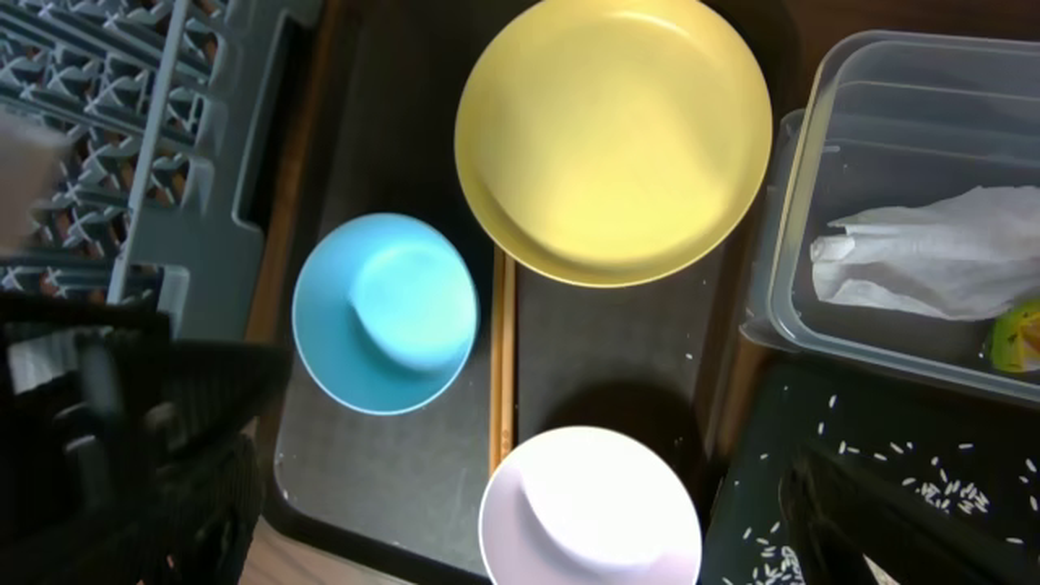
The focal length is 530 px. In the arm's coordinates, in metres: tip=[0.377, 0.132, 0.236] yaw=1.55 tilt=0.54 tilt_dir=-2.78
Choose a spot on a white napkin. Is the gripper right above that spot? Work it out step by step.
White napkin: at (936, 260)
Spot straight below the gripper: (601, 371)
Offset right in the picture: about 0.176 m
Offset up in the picture: about 0.063 m
Picture right, in the arm's axes = (cos(yaw), sin(yaw)) = (cos(1.55), sin(1.55)) = (0.021, 1.000)
Picture up, in the arm's axes = (-sin(yaw), cos(yaw)) = (-1.000, 0.021)
Move = offset right * picture right + offset up * picture up = 0.176 * (0.021, 1.000) + 0.063 * (-1.000, 0.021) = (-0.059, 0.177) m
Target = tip + move = (0.377, 0.132) + (-0.059, 0.177) = (0.318, 0.309) m
Length of the move = sqrt((-0.059)^2 + 0.177^2) = 0.187 m
Lined up (within 0.02 m)? 0.187 >= 0.02, so no
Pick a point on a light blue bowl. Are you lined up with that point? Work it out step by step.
Light blue bowl: at (384, 298)
Spot straight below the gripper: (601, 371)
Offset right in the picture: about -0.145 m
Offset up in the picture: about 0.047 m
Picture right, in the arm's axes = (cos(yaw), sin(yaw)) = (cos(1.55), sin(1.55)) = (0.021, 1.000)
Picture up, in the arm's axes = (-sin(yaw), cos(yaw)) = (-1.000, 0.021)
Move = offset right * picture right + offset up * picture up = -0.145 * (0.021, 1.000) + 0.047 * (-1.000, 0.021) = (-0.050, -0.144) m
Target = tip + move = (0.377, 0.132) + (-0.050, -0.144) = (0.327, -0.012) m
Length of the move = sqrt((-0.050)^2 + (-0.144)^2) = 0.152 m
Lined up (within 0.02 m)? 0.152 >= 0.02, so no
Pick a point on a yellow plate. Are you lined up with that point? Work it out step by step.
Yellow plate: at (615, 122)
Spot straight below the gripper: (601, 371)
Offset right in the picture: about 0.011 m
Offset up in the picture: about 0.156 m
Picture right, in the arm's axes = (cos(yaw), sin(yaw)) = (cos(1.55), sin(1.55)) = (0.021, 1.000)
Picture up, in the arm's axes = (-sin(yaw), cos(yaw)) = (-1.000, 0.021)
Move = offset right * picture right + offset up * picture up = 0.011 * (0.021, 1.000) + 0.156 * (-1.000, 0.021) = (-0.156, 0.014) m
Target = tip + move = (0.377, 0.132) + (-0.156, 0.014) = (0.221, 0.146) m
Length of the move = sqrt((-0.156)^2 + 0.014^2) = 0.157 m
Lined up (within 0.02 m)? 0.157 >= 0.02, so no
